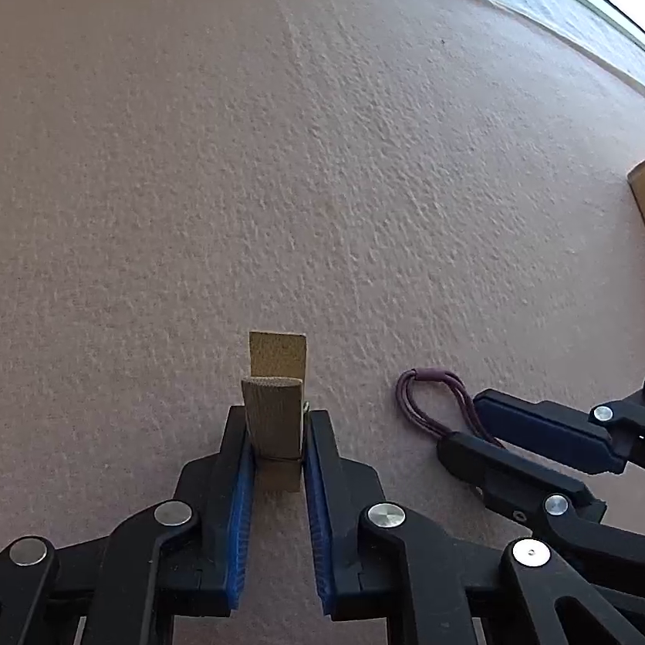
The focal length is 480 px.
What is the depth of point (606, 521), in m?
0.170
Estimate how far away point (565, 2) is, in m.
0.465
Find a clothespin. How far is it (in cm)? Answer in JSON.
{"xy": [273, 413], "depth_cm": 9.8}
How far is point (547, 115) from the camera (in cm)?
27.6
